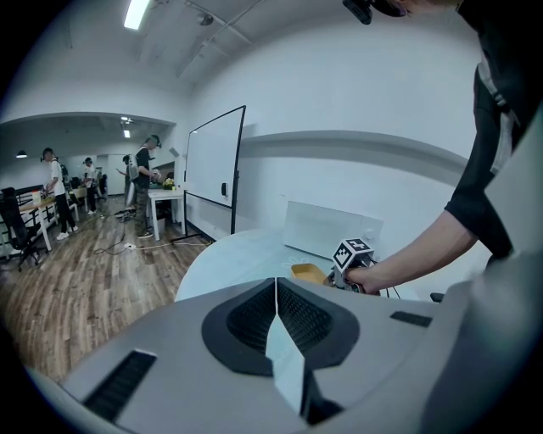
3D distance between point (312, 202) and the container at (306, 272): 640 millimeters
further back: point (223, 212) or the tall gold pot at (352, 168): not in view
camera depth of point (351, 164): 783 millimeters
